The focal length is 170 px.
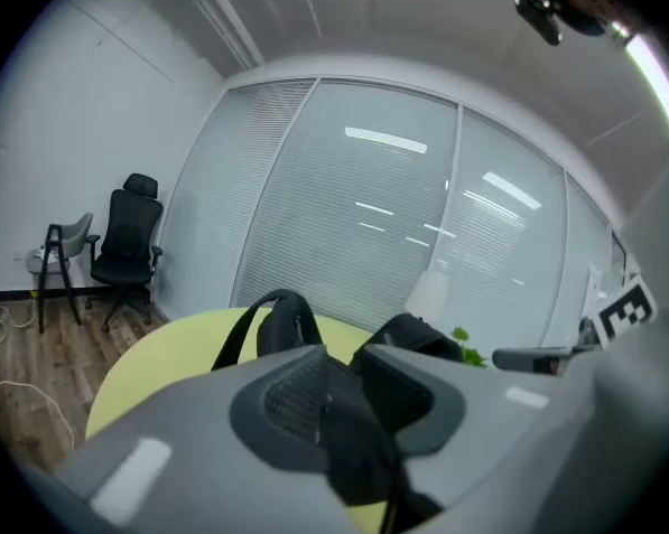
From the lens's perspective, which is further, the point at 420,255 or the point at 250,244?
the point at 250,244

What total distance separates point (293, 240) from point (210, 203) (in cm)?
79.2

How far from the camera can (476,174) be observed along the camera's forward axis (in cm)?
77.3

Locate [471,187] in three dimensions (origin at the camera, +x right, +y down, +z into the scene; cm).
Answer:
(81.8, -47.4, 78.3)

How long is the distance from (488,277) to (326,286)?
0.944 meters

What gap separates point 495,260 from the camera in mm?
764

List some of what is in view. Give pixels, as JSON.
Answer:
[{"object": "backpack", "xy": [409, 335]}]

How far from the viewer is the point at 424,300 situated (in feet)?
1.911

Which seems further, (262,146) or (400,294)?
(262,146)

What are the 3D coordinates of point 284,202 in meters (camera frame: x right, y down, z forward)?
(-0.309, -0.396, 0.971)

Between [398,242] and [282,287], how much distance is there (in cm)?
70.1

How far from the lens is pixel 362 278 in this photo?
0.897 meters

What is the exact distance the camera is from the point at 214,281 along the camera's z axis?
3.493 feet

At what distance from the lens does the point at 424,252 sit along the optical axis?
0.840m

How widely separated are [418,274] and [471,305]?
0.376 metres

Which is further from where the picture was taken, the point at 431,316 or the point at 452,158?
the point at 452,158

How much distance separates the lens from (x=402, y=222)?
0.859m

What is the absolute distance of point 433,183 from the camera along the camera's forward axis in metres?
0.825
